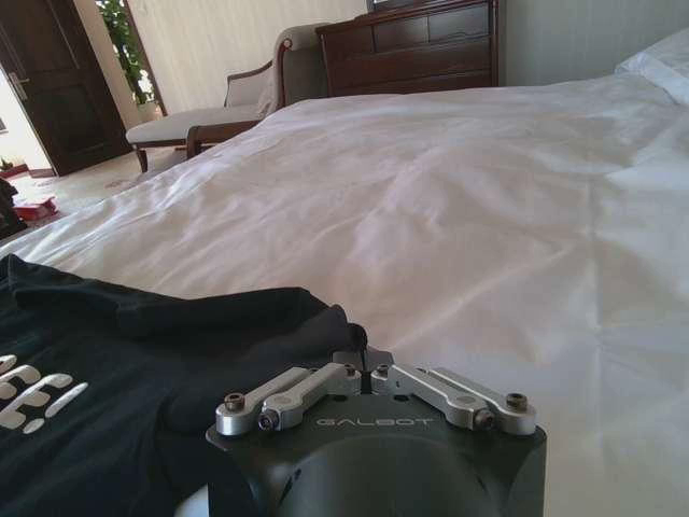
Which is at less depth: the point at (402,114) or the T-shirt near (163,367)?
T-shirt near (163,367)
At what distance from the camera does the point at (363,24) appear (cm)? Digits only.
262.8
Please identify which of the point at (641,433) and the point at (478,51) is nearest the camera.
point at (641,433)
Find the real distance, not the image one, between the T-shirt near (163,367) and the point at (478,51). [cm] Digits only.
265.1
